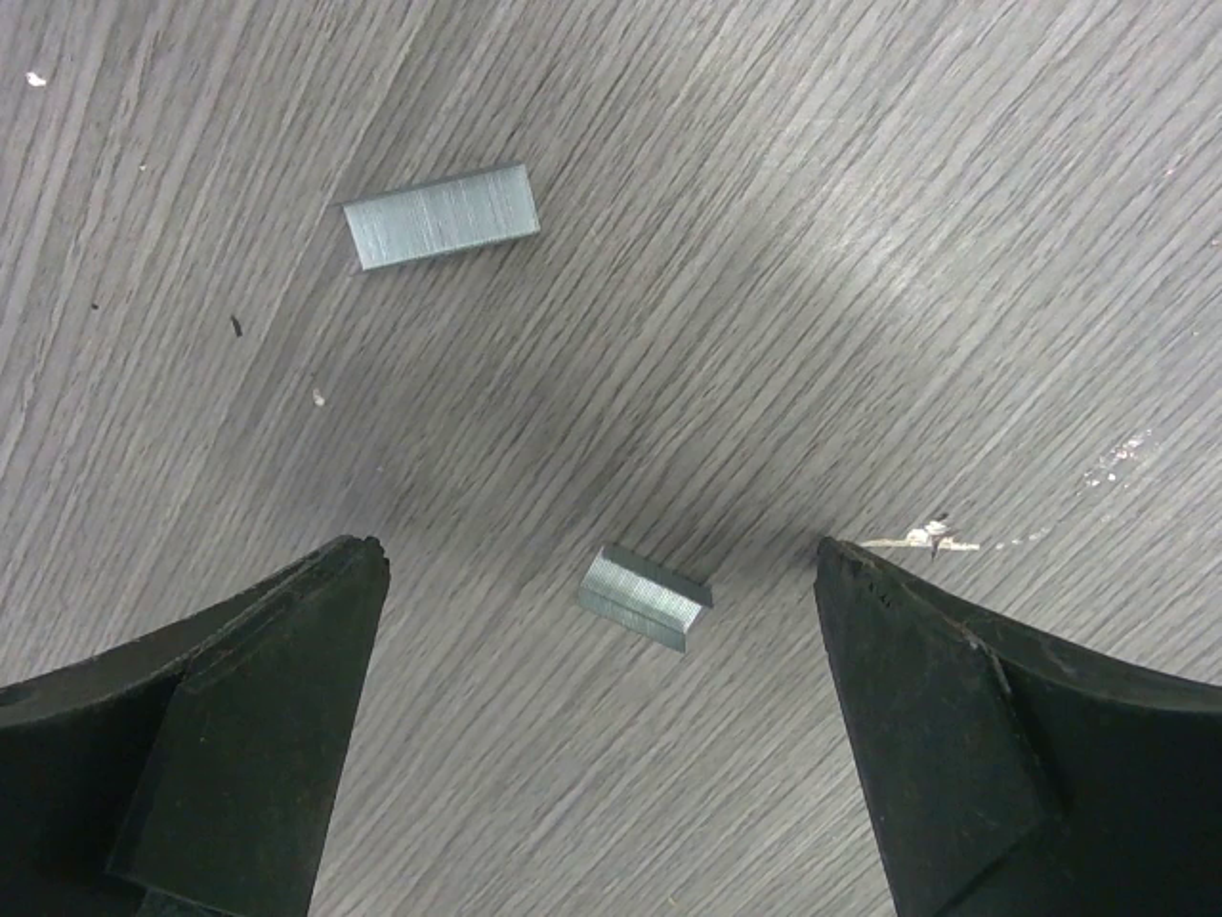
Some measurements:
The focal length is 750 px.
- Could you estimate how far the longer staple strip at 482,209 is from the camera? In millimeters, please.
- The longer staple strip at 482,209 sits about 133 millimeters away.
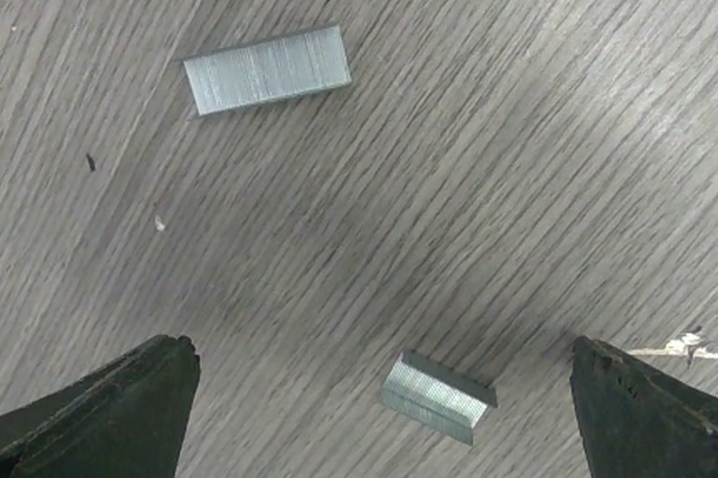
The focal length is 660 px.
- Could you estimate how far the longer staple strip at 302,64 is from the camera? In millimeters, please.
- The longer staple strip at 302,64 sits about 135 millimeters away.
